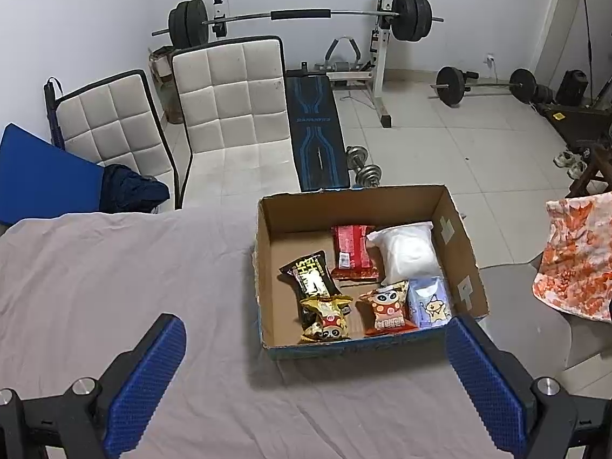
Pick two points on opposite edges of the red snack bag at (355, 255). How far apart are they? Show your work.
Physical size ≈ 10.0 cm
Edge pixels: (355, 224), (355, 280)
Apparent size = 280 - 224 = 56 px
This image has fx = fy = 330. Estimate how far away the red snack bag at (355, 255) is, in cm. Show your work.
Depth = focal length × physical size / apparent size = 330 × 10.0 / 56 = 58.9 cm
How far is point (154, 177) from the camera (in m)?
1.155
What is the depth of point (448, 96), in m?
2.129
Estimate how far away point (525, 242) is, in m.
1.458
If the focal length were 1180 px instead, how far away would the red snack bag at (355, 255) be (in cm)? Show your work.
Depth = focal length × physical size / apparent size = 1180 × 10.0 / 56 = 210.7 cm
